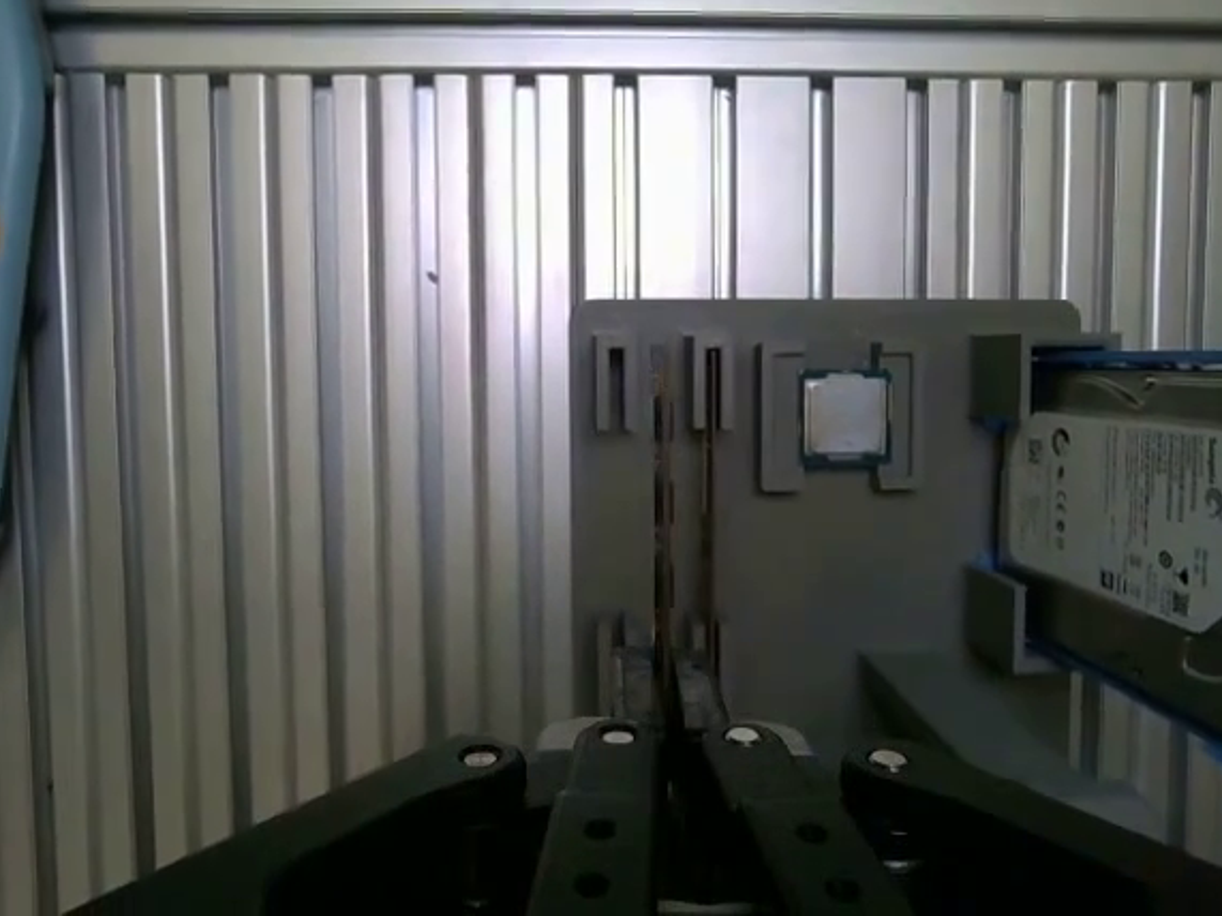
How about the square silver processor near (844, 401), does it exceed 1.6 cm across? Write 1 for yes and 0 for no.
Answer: 1
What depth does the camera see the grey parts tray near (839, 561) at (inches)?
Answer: It's about 13.3 in away.
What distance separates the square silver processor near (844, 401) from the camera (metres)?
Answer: That's 0.323 m.
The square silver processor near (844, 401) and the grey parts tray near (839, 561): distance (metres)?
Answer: Straight line: 0.066 m.
